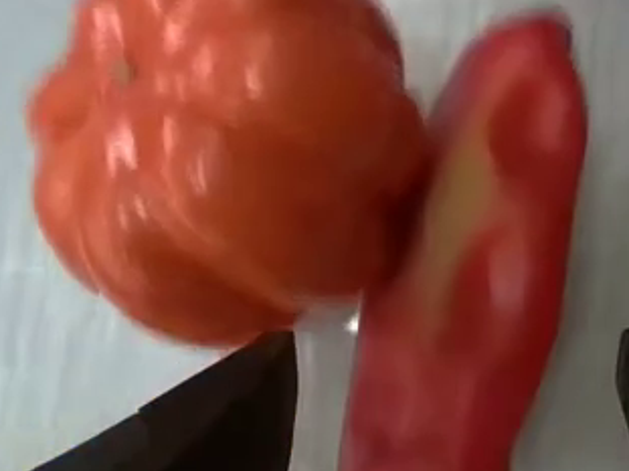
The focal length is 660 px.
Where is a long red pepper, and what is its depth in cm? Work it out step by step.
Pixel: (474, 284)
Edge pixels: (406, 262), (562, 305)
Apparent size = sqrt((562 - 406)^2 + (305 - 262)^2) = 162 px
Physical size ≈ 3.1 cm
Distance from the camera = focal length * physical size / apparent size = 660 * 3.1 / 162 = 12.6 cm
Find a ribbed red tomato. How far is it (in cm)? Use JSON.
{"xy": [219, 162], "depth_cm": 9.7}
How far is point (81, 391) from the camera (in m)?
0.18
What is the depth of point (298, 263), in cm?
10.6
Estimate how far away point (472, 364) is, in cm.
12.4
